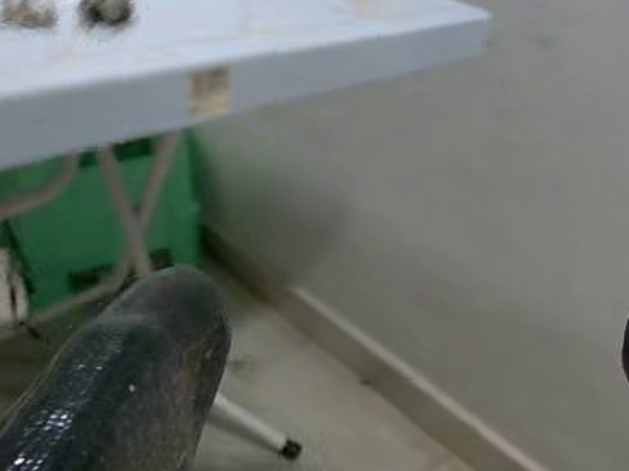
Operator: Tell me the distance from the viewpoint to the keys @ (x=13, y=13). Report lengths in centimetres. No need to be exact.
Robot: 47 centimetres, roughly.
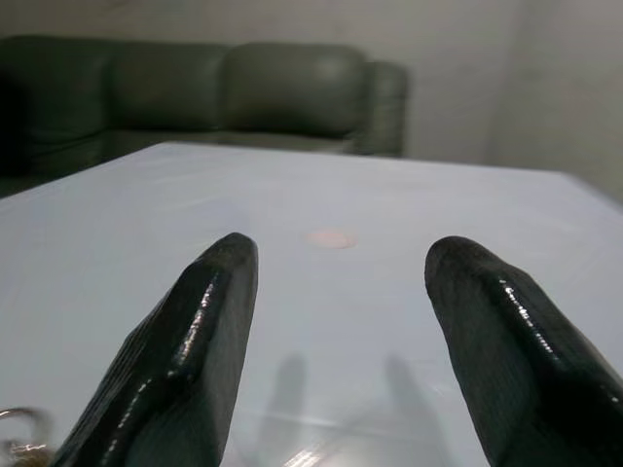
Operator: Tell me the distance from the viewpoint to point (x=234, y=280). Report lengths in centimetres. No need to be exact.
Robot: 7 centimetres, roughly.
